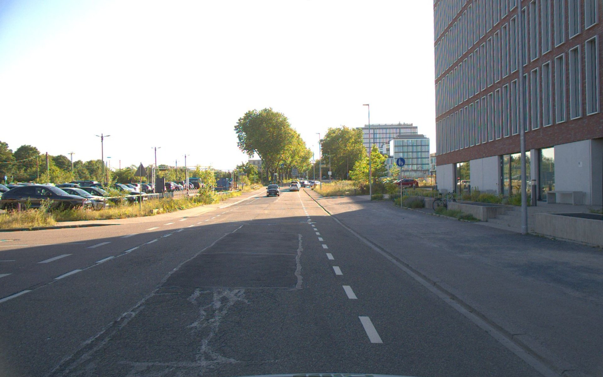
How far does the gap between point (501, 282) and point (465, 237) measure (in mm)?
7791

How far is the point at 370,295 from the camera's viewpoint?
24.4 feet

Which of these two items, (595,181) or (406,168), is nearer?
(595,181)

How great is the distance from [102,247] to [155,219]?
13012 mm

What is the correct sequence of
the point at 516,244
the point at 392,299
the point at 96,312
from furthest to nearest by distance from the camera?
the point at 516,244 → the point at 392,299 → the point at 96,312

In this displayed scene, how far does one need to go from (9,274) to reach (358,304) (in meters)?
7.49

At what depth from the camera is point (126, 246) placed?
47.7ft

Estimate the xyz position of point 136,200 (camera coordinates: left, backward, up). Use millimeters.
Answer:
(12027, -35948, -1002)

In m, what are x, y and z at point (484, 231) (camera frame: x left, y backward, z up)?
(-6.13, -17.48, -1.51)

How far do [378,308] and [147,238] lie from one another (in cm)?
1197

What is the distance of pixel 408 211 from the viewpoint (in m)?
30.9

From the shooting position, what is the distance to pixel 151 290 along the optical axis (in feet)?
24.4

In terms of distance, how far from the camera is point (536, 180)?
26.3 metres

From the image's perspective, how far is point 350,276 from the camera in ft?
29.4

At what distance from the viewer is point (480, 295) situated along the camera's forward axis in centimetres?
728

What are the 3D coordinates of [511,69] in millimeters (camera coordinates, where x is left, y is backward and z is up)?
(-11899, -29463, 6410)

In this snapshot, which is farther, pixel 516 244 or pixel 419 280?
pixel 516 244

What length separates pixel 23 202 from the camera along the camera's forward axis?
25.3 metres

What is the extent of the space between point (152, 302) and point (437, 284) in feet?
14.9

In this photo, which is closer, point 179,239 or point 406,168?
point 179,239

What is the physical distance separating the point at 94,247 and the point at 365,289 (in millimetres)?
9763

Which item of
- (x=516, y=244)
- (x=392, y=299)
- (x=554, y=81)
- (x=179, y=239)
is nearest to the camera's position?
(x=392, y=299)

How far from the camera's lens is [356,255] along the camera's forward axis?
12.0 meters
